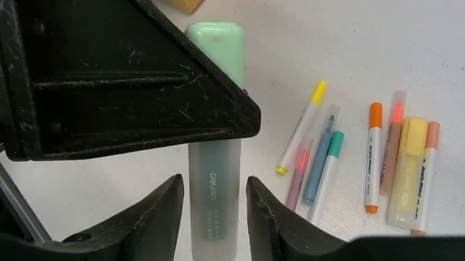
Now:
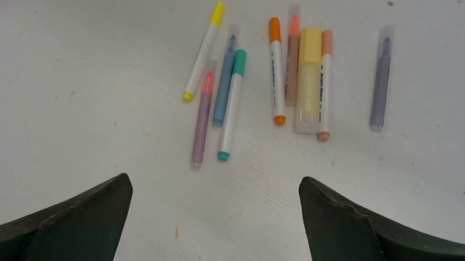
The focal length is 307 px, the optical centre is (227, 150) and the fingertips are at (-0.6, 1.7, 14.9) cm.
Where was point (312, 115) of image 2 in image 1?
[408, 210]
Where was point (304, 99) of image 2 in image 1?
[401, 193]
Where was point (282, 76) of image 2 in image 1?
[379, 165]
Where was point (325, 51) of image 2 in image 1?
[430, 143]
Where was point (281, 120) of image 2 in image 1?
[373, 209]
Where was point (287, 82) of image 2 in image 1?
[384, 171]
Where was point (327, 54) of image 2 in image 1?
[431, 147]
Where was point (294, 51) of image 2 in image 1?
[395, 139]
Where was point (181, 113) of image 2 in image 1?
[273, 185]
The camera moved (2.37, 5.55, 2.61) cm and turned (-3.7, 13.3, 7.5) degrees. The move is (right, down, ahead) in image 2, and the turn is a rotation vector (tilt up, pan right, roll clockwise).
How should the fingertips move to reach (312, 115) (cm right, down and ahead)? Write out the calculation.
Match in image 1: (408, 210)
Lens distortion: small
Without the rotation = (408, 210) rotated by (3.7, -13.3, -7.5) degrees = (326, 168)
Shift in y = 168 - 115 = 53 px
Pixels from centre = 168 - 150 = 18 px
Depth = (focal length * move down - pixels from centre * move ahead) / shift = (307 * 5.55 - 18 * 2.61) / 53 = (1703.85 - 46.98) / 53 = 1656.87 / 53 = 31.3 cm
Right of the camera = (x - centre x) * depth / focal length = (312 - 227) * 31.3 / 307 = 8.7 cm
Down from the camera = (y - centre y) * depth / focal length = (115 - 150) * 31.3 / 307 = -3.6 cm
Offset = (right, down, depth) - fingertips = (8.7, -3.6, 31.3) - (-0.6, 1.7, 14.9) = (9.3, -5.3, 16.4) cm
Between the fingers? no
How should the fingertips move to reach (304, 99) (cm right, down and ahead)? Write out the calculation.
Match in image 1: (401, 193)
Lens distortion: small
Without the rotation = (401, 193) rotated by (3.7, -13.3, -7.5) degrees = (318, 153)
Shift in y = 153 - 99 = 54 px
Pixels from centre = 153 - 150 = 3 px
Depth = (focal length * move down - pixels from centre * move ahead) / shift = (307 * 5.55 - 3 * 2.61) / 54 = (1703.85 - 7.83) / 54 = 1696.02 / 54 = 31.4 cm
Right of the camera = (x - centre x) * depth / focal length = (304 - 227) * 31.4 / 307 = 7.9 cm
Down from the camera = (y - centre y) * depth / focal length = (99 - 150) * 31.4 / 307 = -5.2 cm
Offset = (right, down, depth) - fingertips = (7.9, -5.2, 31.4) - (-0.6, 1.7, 14.9) = (8.5, -6.9, 16.5) cm
Between the fingers? no
